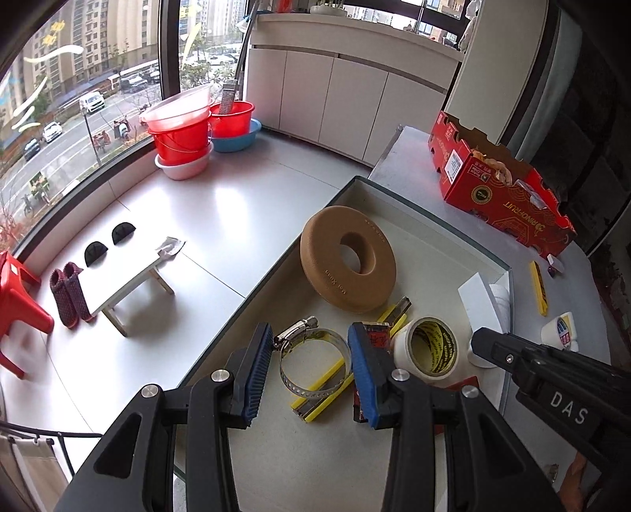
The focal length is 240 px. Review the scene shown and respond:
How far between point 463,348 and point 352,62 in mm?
1256

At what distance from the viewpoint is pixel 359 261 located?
0.667 ft

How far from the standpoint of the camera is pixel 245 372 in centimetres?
7.9

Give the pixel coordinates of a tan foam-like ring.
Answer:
(347,260)

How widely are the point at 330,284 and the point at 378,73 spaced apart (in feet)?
3.895

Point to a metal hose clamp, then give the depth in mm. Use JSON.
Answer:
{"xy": [316, 360], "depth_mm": 158}

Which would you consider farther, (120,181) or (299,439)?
(120,181)

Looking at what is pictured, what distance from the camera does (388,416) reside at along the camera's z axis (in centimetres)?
6.3

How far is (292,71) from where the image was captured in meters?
1.006

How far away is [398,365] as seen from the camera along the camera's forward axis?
140mm

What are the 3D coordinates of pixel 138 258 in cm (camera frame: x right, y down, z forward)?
(-49.1, -2.8, 56.9)

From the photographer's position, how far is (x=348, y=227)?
0.593ft

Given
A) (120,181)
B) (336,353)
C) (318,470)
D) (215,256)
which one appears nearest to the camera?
(318,470)

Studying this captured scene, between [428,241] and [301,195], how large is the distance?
923 mm

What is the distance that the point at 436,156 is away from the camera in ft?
1.219

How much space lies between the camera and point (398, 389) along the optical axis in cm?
7.1

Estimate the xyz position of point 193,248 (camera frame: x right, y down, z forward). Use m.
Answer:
(-0.445, -0.076, 0.847)

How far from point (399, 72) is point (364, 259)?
1130 millimetres

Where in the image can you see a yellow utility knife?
[322, 388]

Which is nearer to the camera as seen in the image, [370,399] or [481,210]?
[370,399]
